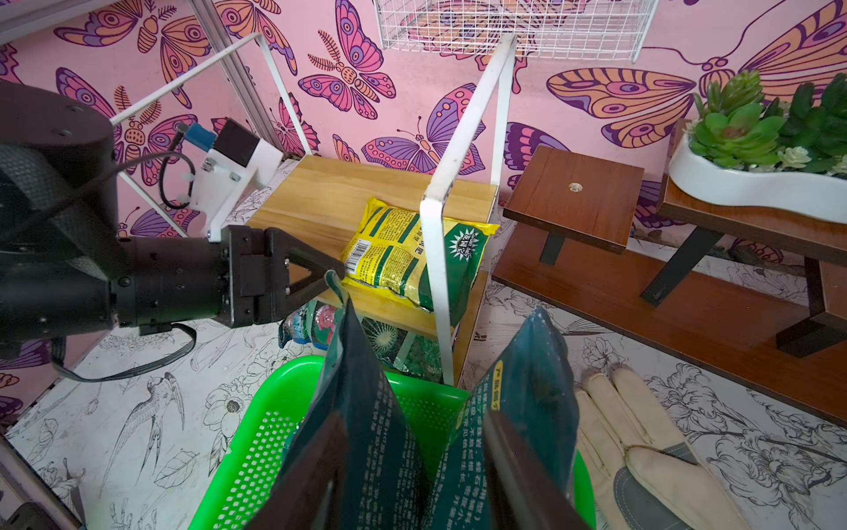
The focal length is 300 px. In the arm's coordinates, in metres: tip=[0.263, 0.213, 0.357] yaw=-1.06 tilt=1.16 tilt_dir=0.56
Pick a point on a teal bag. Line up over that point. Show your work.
Teal bag: pixel (525, 387)
Where the gripper would land: (439, 478)
Error right in the picture ~ 0.047 m
Error up in the picture ~ 0.027 m
Picture right, in the arm's axes = (cos(yaw), sin(yaw)) = (cos(-1.06), sin(-1.06)) = (0.489, -0.872)
Picture up, in the arm's axes = (-sin(yaw), cos(yaw)) = (0.872, 0.489)
Move = error right * picture right + error up * picture up = 0.047 * (0.489, -0.872) + 0.027 * (0.872, 0.489) = (0.047, -0.028) m
Goal = tip + move = (0.263, 0.213) + (0.047, -0.028) = (0.310, 0.185) m
Distance to move = sqrt(0.047**2 + (-0.028)**2) = 0.055 m
Already lined up (within 0.02 m)? 0.055 >= 0.02, so no
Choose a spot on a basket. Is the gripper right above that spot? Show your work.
Basket: pixel (430, 403)
Where the gripper would land: (439, 478)
Error right in the picture ~ -0.016 m
Error up in the picture ~ 0.082 m
Picture right, in the arm's axes = (cos(yaw), sin(yaw)) = (cos(-1.06), sin(-1.06)) = (0.489, -0.872)
Picture up, in the arm's axes = (-sin(yaw), cos(yaw)) = (0.872, 0.489)
Move = error right * picture right + error up * picture up = -0.016 * (0.489, -0.872) + 0.082 * (0.872, 0.489) = (0.064, 0.054) m
Goal = tip + move = (0.263, 0.213) + (0.064, 0.054) = (0.327, 0.267) m
Distance to move = sqrt(0.064**2 + 0.054**2) = 0.084 m
Lined up (within 0.02 m)? 0.084 >= 0.02, so no
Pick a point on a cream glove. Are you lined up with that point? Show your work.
Cream glove: pixel (631, 442)
Where the gripper would land: (439, 478)
Error right in the picture ~ 0.223 m
Error up in the picture ~ 0.053 m
Picture right, in the arm's axes = (cos(yaw), sin(yaw)) = (cos(-1.06), sin(-1.06)) = (0.489, -0.872)
Picture up, in the arm's axes = (-sin(yaw), cos(yaw)) = (0.872, 0.489)
Move = error right * picture right + error up * picture up = 0.223 * (0.489, -0.872) + 0.053 * (0.872, 0.489) = (0.155, -0.169) m
Goal = tip + move = (0.263, 0.213) + (0.155, -0.169) = (0.418, 0.044) m
Distance to move = sqrt(0.155**2 + (-0.169)**2) = 0.229 m
Lined up (within 0.02 m)? 0.229 >= 0.02, so no
